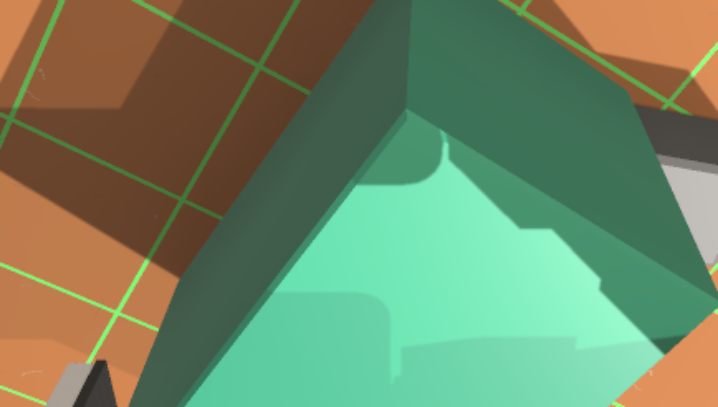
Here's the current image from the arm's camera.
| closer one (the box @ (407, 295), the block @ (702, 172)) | The box |
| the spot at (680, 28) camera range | 16.6 centimetres |
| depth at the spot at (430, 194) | 11.0 centimetres |
